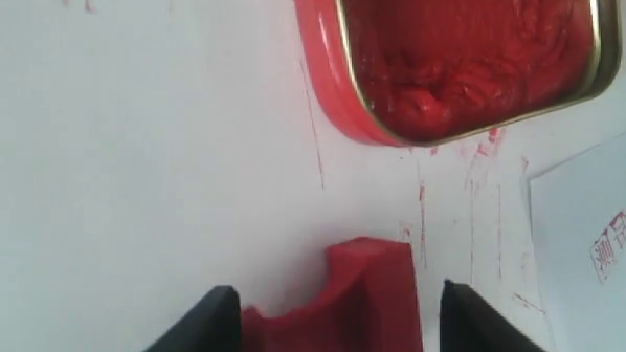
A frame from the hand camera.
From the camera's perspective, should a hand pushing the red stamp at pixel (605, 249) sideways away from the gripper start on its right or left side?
left
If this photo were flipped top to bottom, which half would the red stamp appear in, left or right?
right
